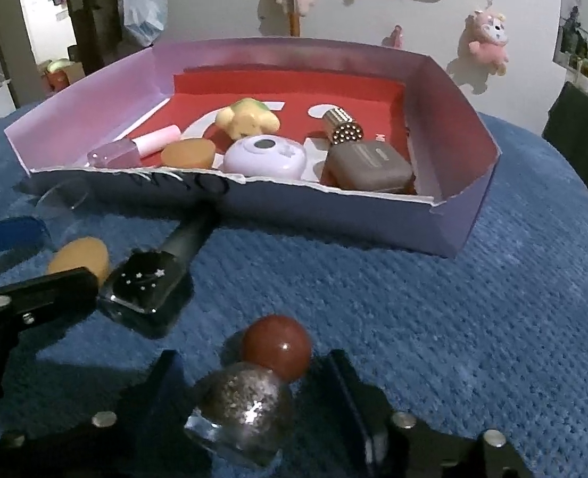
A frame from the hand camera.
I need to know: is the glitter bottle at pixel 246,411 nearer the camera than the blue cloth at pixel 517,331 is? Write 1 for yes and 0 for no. 1
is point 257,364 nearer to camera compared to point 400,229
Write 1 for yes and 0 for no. 1
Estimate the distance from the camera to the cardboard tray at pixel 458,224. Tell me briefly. It's 150 millimeters away.
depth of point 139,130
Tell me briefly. 287 millimeters, roughly.
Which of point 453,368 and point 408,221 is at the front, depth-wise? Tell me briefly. Point 453,368 is closest.
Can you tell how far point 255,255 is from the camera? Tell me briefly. That's 166 millimeters.
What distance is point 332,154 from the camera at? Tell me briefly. It's roughly 208 millimeters from the lens.
